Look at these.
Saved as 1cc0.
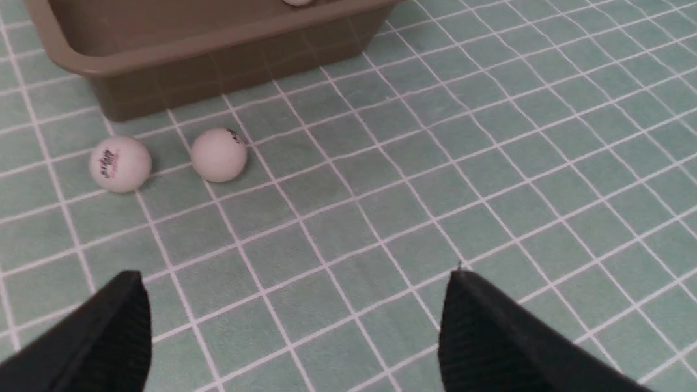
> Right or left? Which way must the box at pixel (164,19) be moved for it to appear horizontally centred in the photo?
right
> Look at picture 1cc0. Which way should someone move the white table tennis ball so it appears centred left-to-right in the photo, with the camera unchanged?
right
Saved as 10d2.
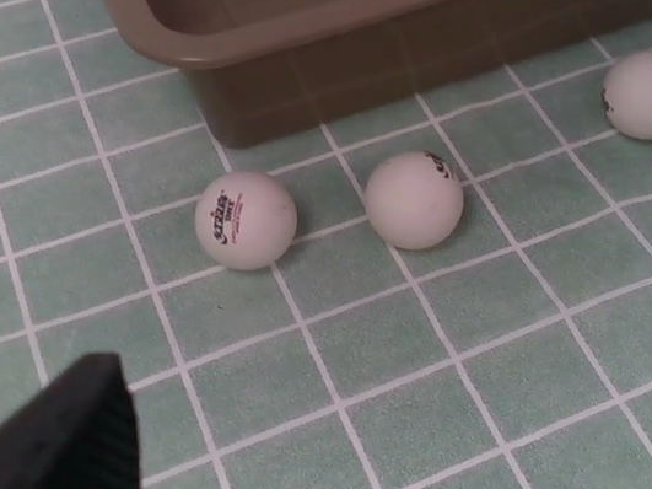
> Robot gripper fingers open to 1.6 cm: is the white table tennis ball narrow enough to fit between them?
no
